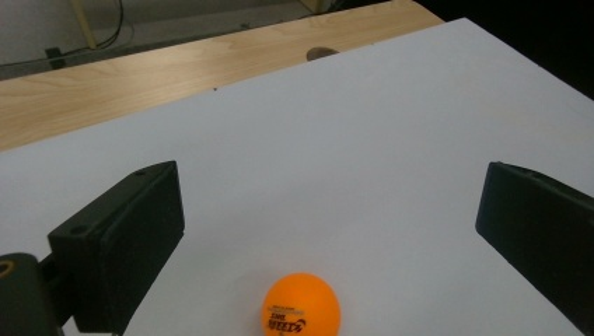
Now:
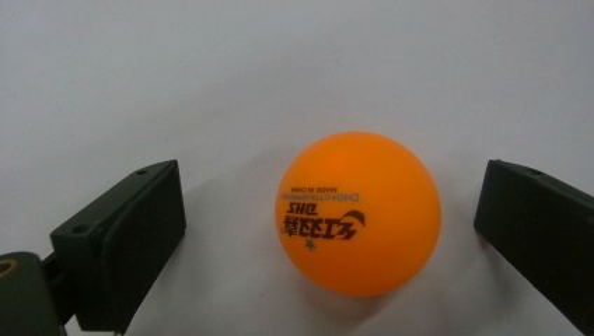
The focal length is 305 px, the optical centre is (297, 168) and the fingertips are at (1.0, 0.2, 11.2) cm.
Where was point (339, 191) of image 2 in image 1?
[295, 309]
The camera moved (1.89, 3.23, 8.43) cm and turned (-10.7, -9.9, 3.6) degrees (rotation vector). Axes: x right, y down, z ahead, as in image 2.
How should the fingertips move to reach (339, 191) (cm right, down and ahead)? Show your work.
In image 1: (295, 309)
Lens distortion: small
With the camera's turn undone = (295, 309) rotated by (10.7, 9.9, -3.6) degrees = (353, 244)
Parallax in y = 244 - 191 = 53 px
Pixels from centre = 244 - 168 = 76 px
Depth = (focal length * move down - pixels from centre * move ahead) / parallax = (305 * 3.23 - 76 * 8.43) / 53 = (985.15 - 640.68) / 53 = 344.47 / 53 = 6.5 cm
Right of the camera = (x - centre x) * depth / focal length = (339 - 297) * 6.5 / 305 = 0.9 cm
Down from the camera = (y - centre y) * depth / focal length = (191 - 168) * 6.5 / 305 = 0.5 cm
From the fingertips = (right, down, depth) - fingertips = (0.9, 0.5, 6.5) - (1.0, 0.2, 11.2) = (-0.1, 0.3, -4.7) cm
Between the fingers? maybe
